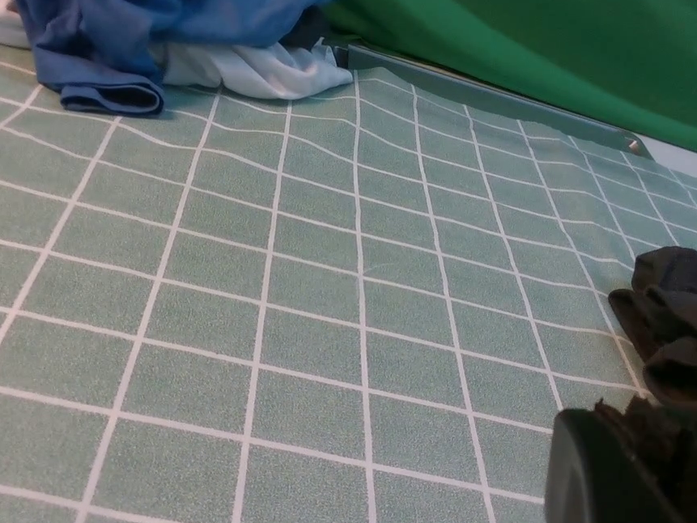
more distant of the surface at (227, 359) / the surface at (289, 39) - the surface at (289, 39)
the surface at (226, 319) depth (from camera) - 34.4 cm
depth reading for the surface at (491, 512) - 29.1 cm
